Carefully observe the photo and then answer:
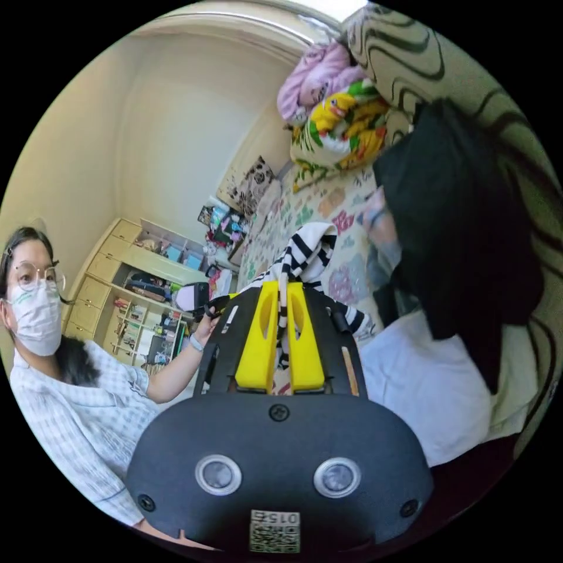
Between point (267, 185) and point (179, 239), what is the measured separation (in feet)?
5.794

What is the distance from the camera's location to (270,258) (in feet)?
2.868

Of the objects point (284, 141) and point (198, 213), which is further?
point (198, 213)

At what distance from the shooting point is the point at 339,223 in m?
0.504

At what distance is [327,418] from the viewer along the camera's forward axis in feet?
0.136

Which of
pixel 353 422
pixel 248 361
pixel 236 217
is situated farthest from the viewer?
pixel 236 217

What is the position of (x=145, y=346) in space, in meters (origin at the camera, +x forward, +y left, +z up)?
(1.717, 1.891, -0.851)

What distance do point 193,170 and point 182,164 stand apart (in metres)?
0.158

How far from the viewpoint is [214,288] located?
62.73 inches

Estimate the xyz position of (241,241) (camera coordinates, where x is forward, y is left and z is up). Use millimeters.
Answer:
(1665, 436, 445)

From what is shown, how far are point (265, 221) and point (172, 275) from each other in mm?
1639

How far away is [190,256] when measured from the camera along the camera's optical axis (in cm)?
236.6

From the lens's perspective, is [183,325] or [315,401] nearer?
[315,401]

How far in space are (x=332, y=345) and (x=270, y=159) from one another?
166.8 centimetres

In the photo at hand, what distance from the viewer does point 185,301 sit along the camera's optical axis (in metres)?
1.600

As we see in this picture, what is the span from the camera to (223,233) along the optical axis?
67.15 inches

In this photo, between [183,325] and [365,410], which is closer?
[365,410]

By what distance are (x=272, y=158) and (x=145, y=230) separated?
7.585 feet

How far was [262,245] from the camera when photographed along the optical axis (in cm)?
107.6

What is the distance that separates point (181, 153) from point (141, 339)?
7.751 ft

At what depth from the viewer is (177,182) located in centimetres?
145.6

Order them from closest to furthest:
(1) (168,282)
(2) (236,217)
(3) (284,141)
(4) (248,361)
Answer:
(4) (248,361)
(3) (284,141)
(2) (236,217)
(1) (168,282)

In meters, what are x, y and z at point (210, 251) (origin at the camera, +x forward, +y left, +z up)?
(1.868, 0.880, 0.402)
